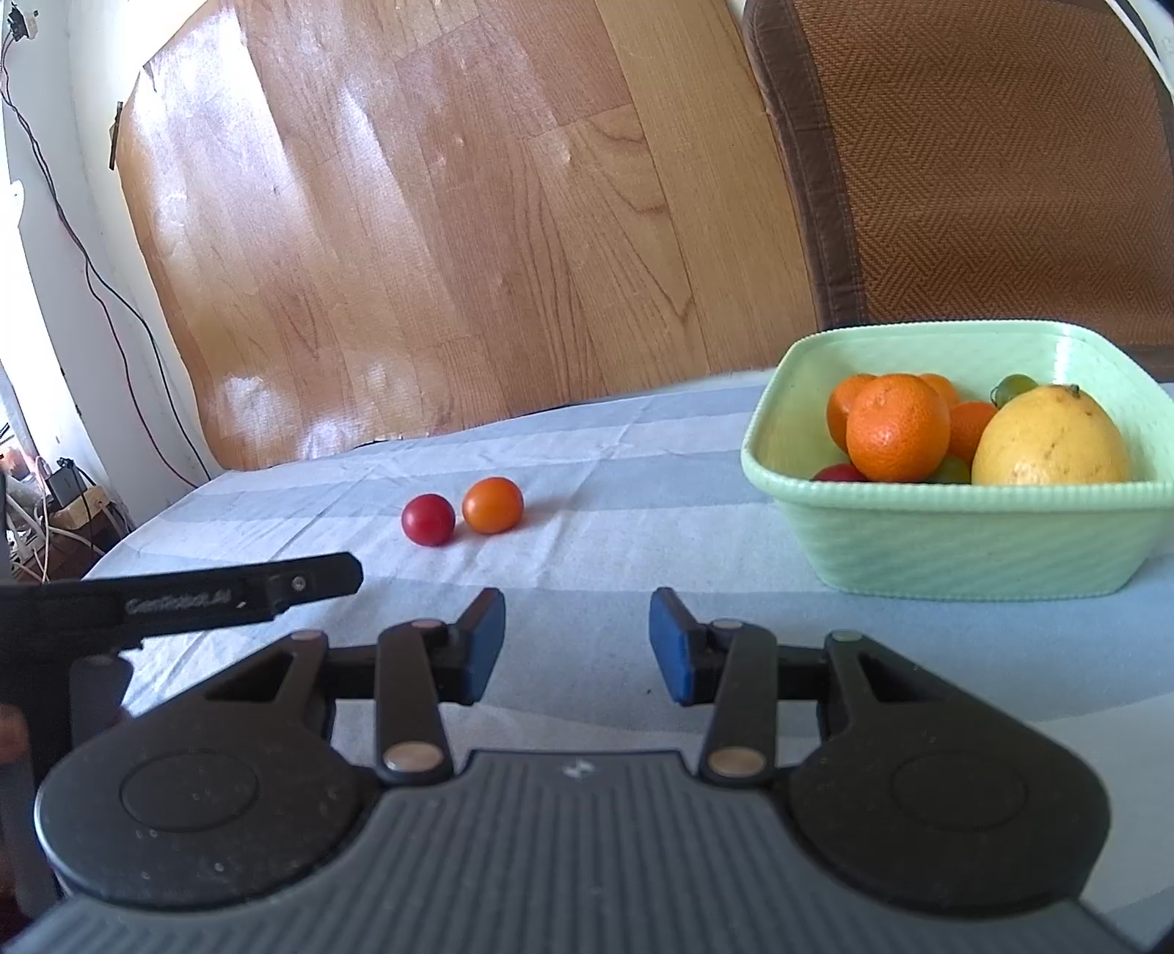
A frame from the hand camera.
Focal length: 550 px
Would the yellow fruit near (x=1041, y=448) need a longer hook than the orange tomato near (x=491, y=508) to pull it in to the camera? no
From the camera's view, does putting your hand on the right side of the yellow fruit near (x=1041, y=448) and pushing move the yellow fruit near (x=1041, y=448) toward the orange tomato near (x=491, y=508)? yes
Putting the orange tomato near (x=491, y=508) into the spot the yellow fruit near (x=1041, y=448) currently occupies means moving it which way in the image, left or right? right
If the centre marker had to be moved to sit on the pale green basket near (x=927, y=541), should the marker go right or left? right
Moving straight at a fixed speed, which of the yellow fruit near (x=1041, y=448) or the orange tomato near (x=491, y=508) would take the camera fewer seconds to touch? the yellow fruit
